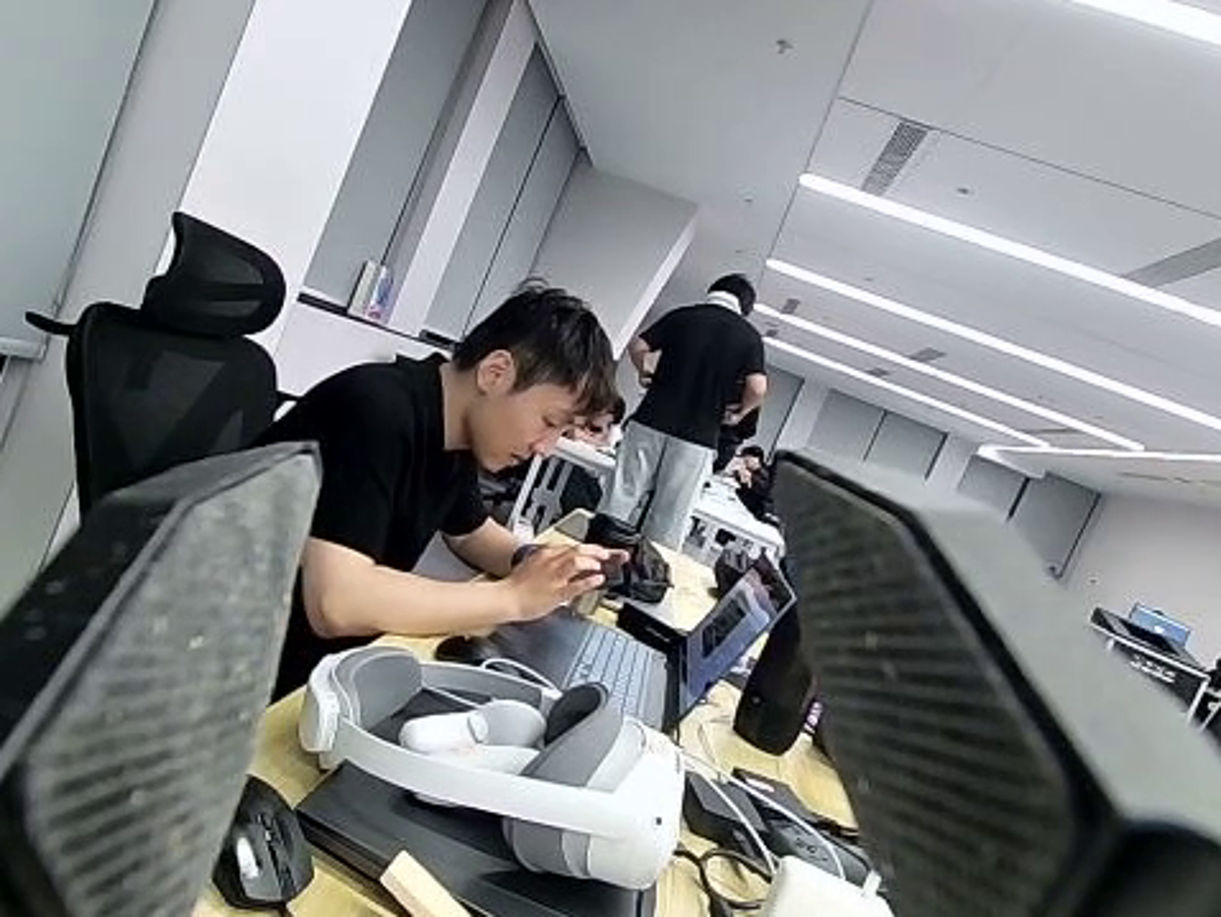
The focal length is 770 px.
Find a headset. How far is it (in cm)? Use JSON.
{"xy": [583, 785], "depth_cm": 56.9}
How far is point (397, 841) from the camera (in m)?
0.551
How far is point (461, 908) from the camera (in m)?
0.506
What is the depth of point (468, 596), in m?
0.976
